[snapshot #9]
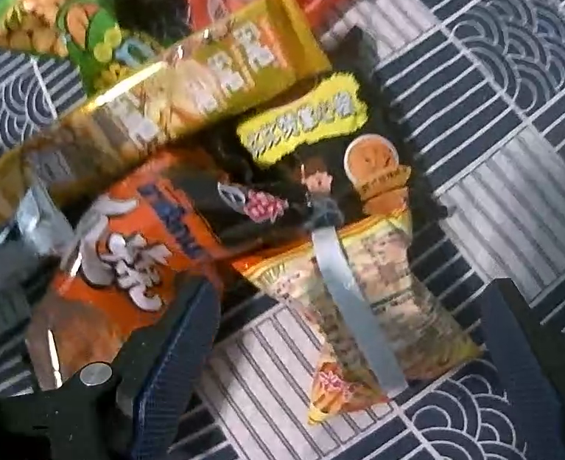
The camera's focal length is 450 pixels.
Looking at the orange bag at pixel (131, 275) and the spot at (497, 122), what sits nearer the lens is the orange bag at pixel (131, 275).
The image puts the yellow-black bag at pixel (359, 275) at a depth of 16.5 cm.
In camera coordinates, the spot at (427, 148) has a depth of 22.1 cm.
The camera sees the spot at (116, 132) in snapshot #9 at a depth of 20.3 cm.
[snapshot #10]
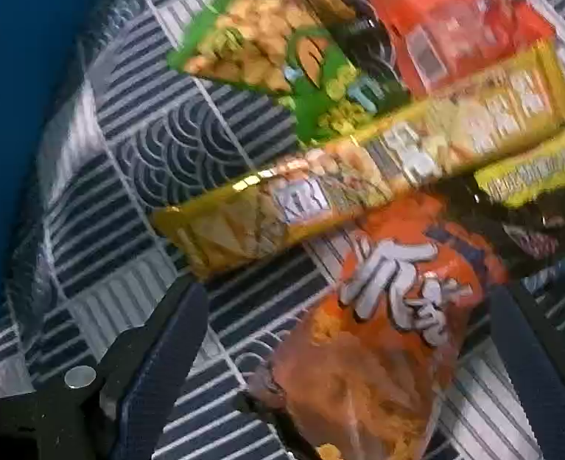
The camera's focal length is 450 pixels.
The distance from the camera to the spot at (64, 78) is 32.4 cm.
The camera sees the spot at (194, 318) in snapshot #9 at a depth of 10.3 cm.
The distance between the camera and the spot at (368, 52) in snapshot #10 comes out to 26.2 cm.
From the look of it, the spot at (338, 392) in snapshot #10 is 17.1 cm from the camera.
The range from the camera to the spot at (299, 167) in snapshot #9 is 20.4 cm.
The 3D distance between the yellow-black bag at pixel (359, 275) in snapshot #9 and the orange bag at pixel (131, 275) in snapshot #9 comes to 8.5 cm.
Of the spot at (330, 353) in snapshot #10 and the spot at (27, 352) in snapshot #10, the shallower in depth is the spot at (330, 353) in snapshot #10.
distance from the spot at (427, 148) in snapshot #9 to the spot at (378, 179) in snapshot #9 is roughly 4.1 cm
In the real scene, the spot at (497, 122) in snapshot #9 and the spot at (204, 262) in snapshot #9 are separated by 16.2 cm, point to point.
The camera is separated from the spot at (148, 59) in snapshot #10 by 28.7 cm.
